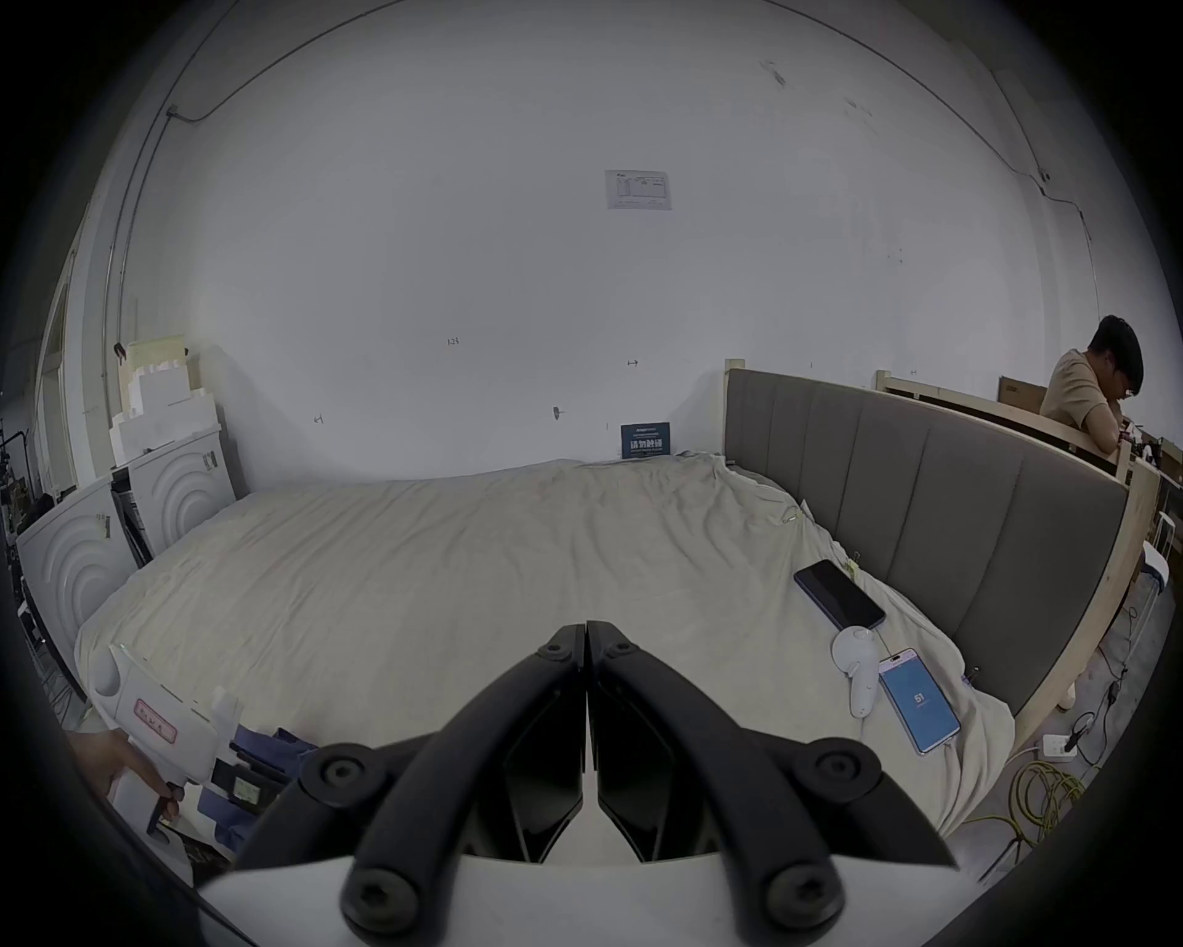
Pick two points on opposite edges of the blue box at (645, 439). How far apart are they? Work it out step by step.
Actual span ≈ 17.7 cm
Opposite edges: (621, 442), (669, 438)
Span in the image = sqrt((669 - 621)^2 + (442 - 438)^2) = 48 px
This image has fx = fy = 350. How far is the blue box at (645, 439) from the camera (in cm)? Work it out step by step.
Distance from the camera = focal length * actual span / span in the image = 350 * 17.7 / 48 = 129.1 cm
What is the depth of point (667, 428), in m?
1.240
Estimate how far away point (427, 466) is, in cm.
122.2
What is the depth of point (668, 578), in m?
0.560
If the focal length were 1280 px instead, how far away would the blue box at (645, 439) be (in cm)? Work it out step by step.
Distance from the camera = focal length * actual span / span in the image = 1280 * 17.7 / 48 = 472.0 cm
